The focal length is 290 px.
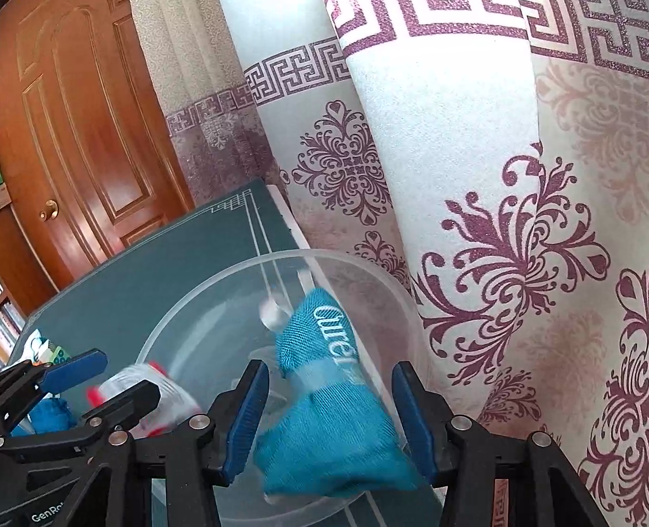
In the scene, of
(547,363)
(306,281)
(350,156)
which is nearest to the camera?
(547,363)

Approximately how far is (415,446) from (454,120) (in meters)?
0.094

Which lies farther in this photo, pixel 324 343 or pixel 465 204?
pixel 324 343

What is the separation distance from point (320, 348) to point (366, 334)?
0.066 m

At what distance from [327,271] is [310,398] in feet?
0.435

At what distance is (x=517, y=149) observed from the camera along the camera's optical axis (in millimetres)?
65

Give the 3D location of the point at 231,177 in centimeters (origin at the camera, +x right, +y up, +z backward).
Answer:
(-19.0, 17.9, -55.4)

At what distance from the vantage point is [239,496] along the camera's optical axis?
0.410ft

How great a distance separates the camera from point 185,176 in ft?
1.712

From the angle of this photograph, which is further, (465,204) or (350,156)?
(350,156)

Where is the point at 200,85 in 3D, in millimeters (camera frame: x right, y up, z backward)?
(-231, 340, -431)

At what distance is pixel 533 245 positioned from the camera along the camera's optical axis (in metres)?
0.115

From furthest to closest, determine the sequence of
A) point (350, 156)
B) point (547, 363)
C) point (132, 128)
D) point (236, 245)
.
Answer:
point (132, 128)
point (236, 245)
point (350, 156)
point (547, 363)

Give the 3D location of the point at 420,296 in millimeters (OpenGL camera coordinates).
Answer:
(38, -13, -110)

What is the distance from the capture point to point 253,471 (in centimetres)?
13.9

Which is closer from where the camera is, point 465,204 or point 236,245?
point 465,204

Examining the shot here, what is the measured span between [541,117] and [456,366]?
11.7 cm

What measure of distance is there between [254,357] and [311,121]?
23.7 cm

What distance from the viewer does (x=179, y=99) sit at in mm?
438

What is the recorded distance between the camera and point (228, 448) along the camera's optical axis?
0.062m

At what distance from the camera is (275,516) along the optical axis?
0.091 meters

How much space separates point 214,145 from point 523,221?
0.555m

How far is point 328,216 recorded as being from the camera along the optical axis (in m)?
0.346
